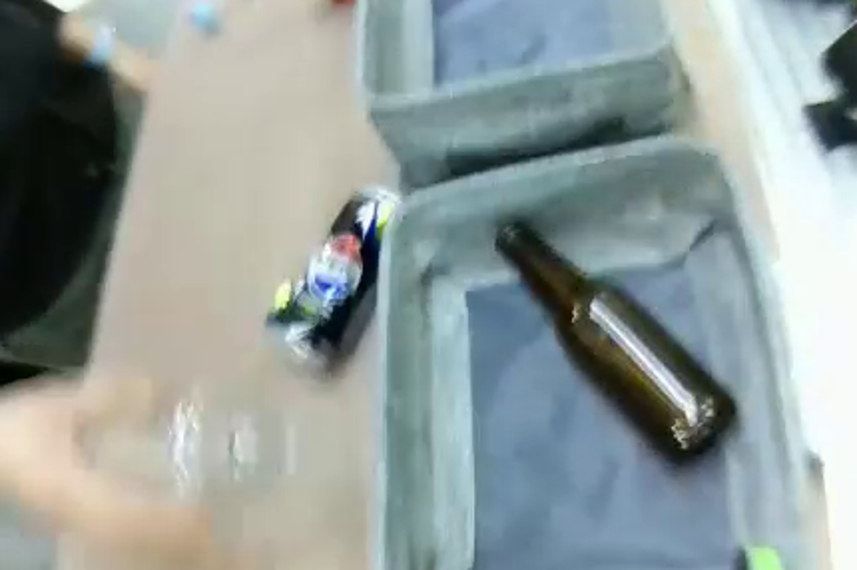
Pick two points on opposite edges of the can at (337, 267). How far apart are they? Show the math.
Actual size ≈ 13.5 cm
Edge pixels: (298, 359), (371, 188)
Size in the image = √((371 - 298)² + (359 - 188)²) = 186 px
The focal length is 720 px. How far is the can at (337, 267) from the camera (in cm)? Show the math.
Depth = focal length · actual size / size in the image = 720 · 13.5 / 186 = 52.3 cm
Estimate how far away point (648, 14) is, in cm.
42.2
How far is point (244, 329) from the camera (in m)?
0.560
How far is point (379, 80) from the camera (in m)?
0.528
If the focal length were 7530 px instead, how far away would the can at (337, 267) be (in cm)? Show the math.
Depth = focal length · actual size / size in the image = 7530 · 13.5 / 186 = 546.5 cm
